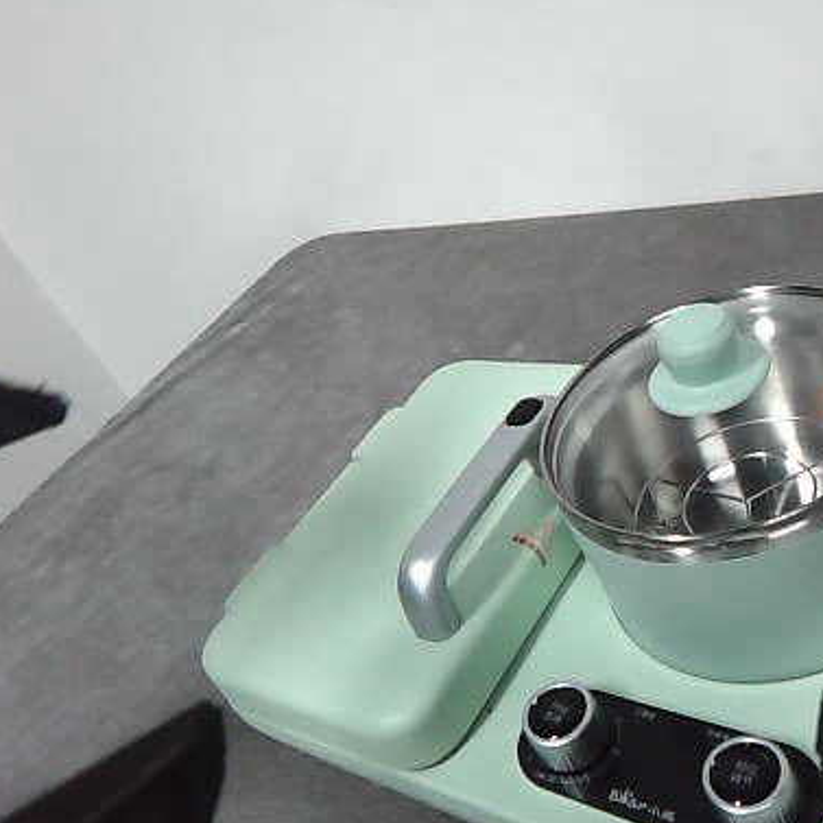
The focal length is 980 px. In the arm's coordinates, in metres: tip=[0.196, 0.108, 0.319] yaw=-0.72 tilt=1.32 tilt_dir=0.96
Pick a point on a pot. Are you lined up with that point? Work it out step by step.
Pot: at (756, 503)
Spot straight below the gripper: below the image
Gap right in the image ≈ 0.030 m
Gap up in the image ≈ 0.234 m
Image right, in the arm's axes = (cos(yaw), sin(yaw)) = (cos(-0.72), sin(-0.72)) = (0.752, -0.659)
Image up, in the arm's axes = (-sin(yaw), cos(yaw)) = (0.659, 0.752)
Move = gap right · image right + gap up · image up = 0.030 · (0.752, -0.659) + 0.234 · (0.659, 0.752) = (0.177, 0.156) m
Goal = tip + move = (0.196, 0.108) + (0.177, 0.156) = (0.373, 0.264) m
Distance to move = √(0.177² + 0.156²) = 0.236 m
Lined up (within 0.02 m)? 0.236 ≥ 0.02, so no
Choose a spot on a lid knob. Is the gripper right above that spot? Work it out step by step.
Lid knob: at (712, 367)
Spot straight below the gripper: below the image
Gap right in the image ≈ 0.031 m
Gap up in the image ≈ 0.254 m
Image right, in the arm's axes = (cos(yaw), sin(yaw)) = (cos(-0.72), sin(-0.72)) = (0.752, -0.659)
Image up, in the arm's axes = (-sin(yaw), cos(yaw)) = (0.659, 0.752)
Move = gap right · image right + gap up · image up = 0.031 · (0.752, -0.659) + 0.254 · (0.659, 0.752) = (0.191, 0.171) m
Goal = tip + move = (0.196, 0.108) + (0.191, 0.171) = (0.387, 0.279) m
Distance to move = √(0.191² + 0.171²) = 0.256 m
Lined up (within 0.02 m)? 0.256 ≥ 0.02, so no
